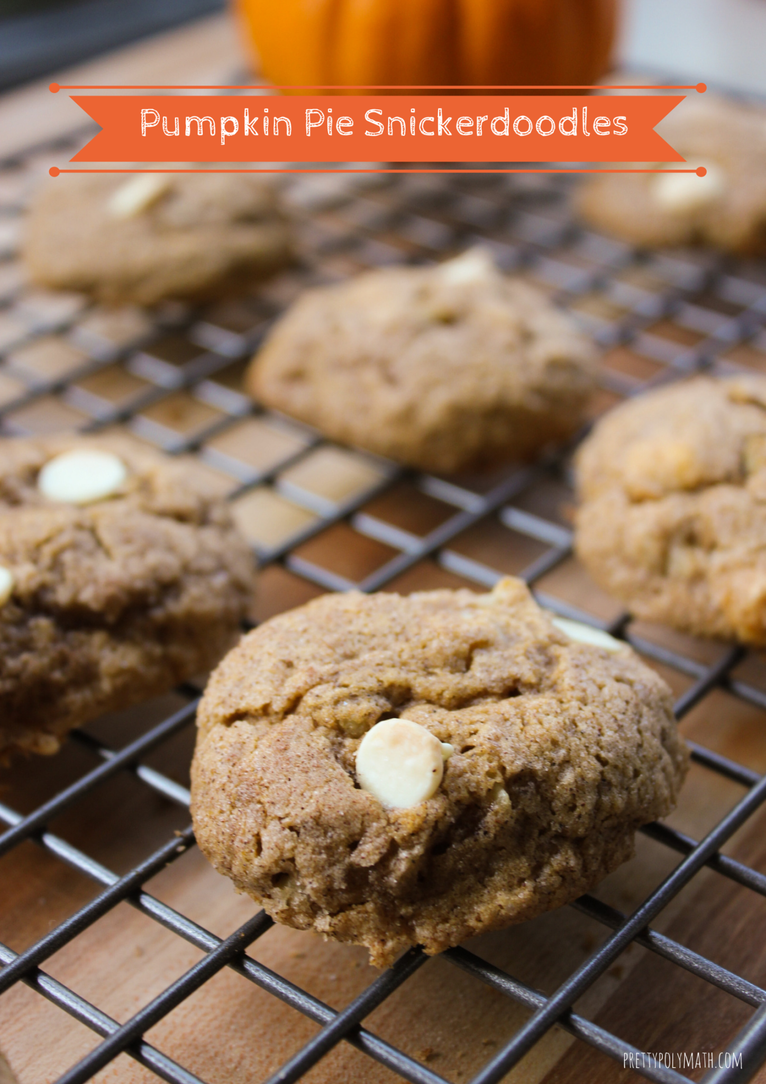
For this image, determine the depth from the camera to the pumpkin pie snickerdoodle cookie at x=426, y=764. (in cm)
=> 18.7 cm
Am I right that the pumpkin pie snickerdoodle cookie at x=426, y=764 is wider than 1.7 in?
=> yes
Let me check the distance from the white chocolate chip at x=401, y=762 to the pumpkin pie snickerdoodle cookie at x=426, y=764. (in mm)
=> 3 mm
